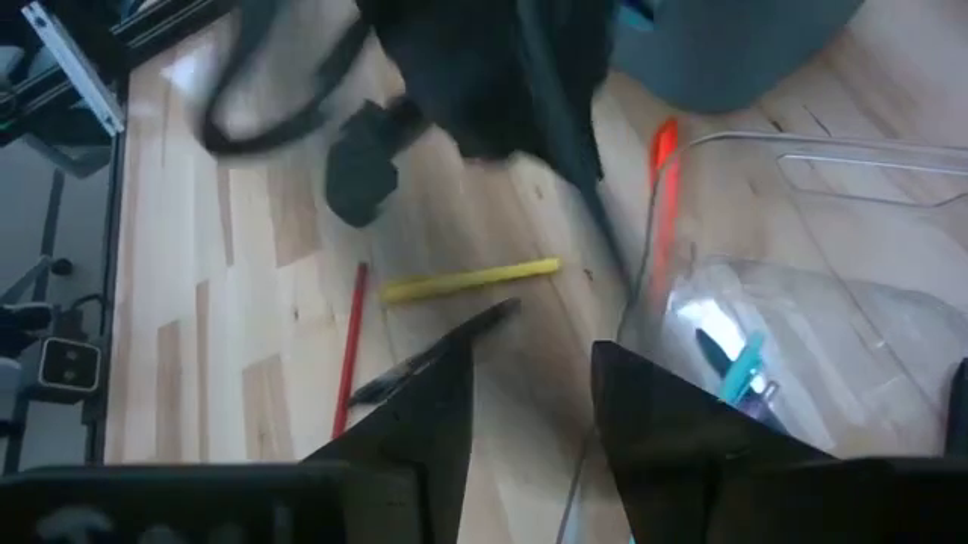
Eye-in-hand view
Prompt: If the arm slides the teal pen at (x=744, y=369) to the left in the image, does that move it away from or toward the yellow stick at (x=421, y=287)?
Response: Toward

Prompt: If I want a cropped picture showing the yellow stick at (x=421, y=287) without the teal pen at (x=744, y=369), should I cut from the left or right side?
Response: Right

